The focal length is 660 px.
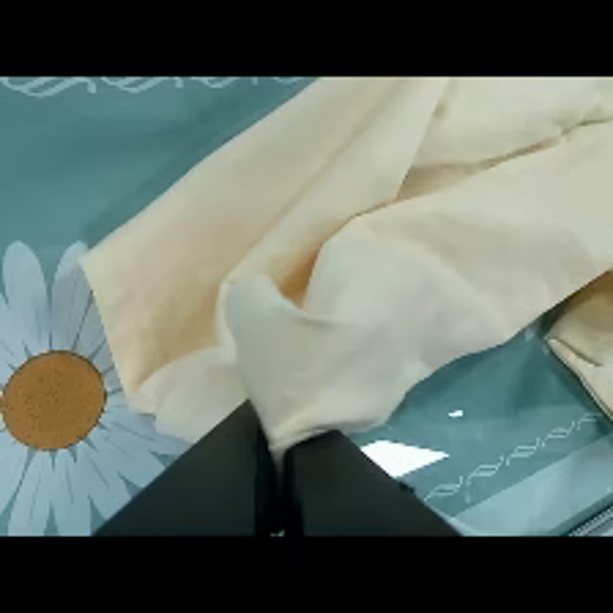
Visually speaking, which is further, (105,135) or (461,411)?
(461,411)

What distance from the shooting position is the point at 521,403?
40.2 cm

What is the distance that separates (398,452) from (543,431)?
4.85 inches

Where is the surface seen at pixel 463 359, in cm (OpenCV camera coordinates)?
(10.0, 2.4, 37.0)

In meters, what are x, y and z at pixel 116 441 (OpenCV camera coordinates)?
(-0.068, 0.050, 0.262)

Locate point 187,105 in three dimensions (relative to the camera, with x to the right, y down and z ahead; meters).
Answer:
(-0.039, -0.085, 0.262)

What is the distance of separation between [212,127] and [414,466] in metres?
0.208

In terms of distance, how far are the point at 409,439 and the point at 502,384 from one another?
0.251 ft

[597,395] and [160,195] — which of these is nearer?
[160,195]

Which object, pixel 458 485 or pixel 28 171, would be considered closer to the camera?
pixel 28 171

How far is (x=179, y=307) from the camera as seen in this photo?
0.258m

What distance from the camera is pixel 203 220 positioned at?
26.0 cm

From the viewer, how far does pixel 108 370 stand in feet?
0.842

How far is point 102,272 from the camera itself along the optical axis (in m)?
0.247

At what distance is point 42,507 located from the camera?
0.249m

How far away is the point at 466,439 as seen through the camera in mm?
379

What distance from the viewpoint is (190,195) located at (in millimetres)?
259

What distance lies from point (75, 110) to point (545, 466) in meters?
0.350

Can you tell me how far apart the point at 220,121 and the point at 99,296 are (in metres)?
0.088

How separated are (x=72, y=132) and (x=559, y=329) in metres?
0.300

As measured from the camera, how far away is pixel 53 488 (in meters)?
0.250
